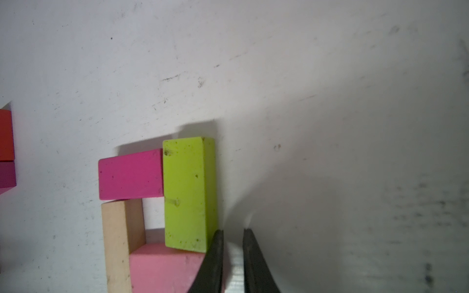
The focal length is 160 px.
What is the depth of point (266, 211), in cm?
9.5
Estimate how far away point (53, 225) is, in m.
0.164
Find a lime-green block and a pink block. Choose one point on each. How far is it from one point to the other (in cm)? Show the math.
Lime-green block: at (188, 193), depth ≈ 9.6 cm
Pink block: at (162, 268), depth ≈ 10.0 cm
Offset across the image ≈ 4.8 cm
Depth offset = 10.0 - 9.6 = 0.4 cm
Total distance = √(offset across the image² + depth offset²) = √(4.8² + 0.4²) = 4.8 cm
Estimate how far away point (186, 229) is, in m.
0.096
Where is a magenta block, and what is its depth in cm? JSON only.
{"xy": [131, 174], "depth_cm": 11.2}
